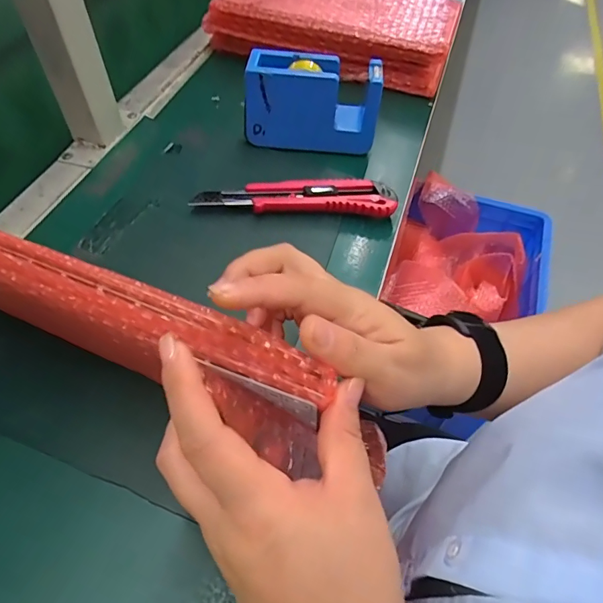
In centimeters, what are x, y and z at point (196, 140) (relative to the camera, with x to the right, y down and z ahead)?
(-11.0, -16.9, 47.4)

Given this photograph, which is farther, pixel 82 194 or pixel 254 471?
pixel 82 194

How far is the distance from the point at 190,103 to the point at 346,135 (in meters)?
0.196

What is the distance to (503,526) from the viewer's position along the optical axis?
0.194 meters

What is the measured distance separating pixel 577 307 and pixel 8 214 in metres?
0.485

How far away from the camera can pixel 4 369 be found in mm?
317

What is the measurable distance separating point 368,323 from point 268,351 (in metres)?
0.056

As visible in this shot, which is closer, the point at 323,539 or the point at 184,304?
the point at 323,539

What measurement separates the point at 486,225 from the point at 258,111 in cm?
74.7

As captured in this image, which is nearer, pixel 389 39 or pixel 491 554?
pixel 491 554

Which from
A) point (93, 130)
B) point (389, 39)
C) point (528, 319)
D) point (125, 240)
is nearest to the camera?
point (528, 319)

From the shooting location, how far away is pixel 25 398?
307 mm

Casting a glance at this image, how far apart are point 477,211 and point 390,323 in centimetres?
87.9

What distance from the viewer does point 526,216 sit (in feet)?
3.240

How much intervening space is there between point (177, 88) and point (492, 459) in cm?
50.7

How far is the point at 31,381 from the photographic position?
0.314m

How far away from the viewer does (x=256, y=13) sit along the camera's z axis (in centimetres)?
53.7

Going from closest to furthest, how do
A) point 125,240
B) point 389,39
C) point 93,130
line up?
point 125,240, point 93,130, point 389,39

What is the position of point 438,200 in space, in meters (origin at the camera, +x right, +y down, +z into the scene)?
(0.307, -0.226, 1.015)

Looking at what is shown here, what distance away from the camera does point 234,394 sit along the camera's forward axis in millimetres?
225

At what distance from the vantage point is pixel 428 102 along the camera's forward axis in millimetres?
547

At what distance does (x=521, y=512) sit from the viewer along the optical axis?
19.1cm

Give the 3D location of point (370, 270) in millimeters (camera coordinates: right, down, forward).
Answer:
(64, -29, 424)
